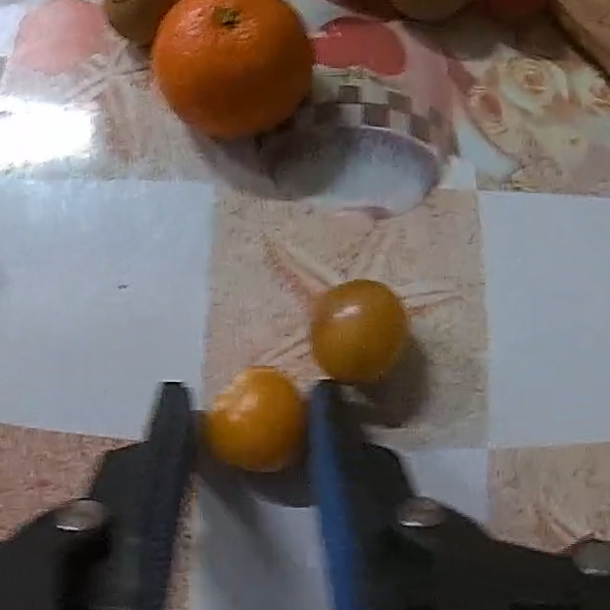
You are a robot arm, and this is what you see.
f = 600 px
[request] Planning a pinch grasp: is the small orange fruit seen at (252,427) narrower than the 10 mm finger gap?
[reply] no
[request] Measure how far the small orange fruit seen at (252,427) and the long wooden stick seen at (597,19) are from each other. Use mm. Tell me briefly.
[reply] I'd say 149 mm.
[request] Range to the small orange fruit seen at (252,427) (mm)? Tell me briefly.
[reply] I'd estimate 111 mm.
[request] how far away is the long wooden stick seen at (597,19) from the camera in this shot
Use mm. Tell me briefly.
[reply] I'd estimate 145 mm.
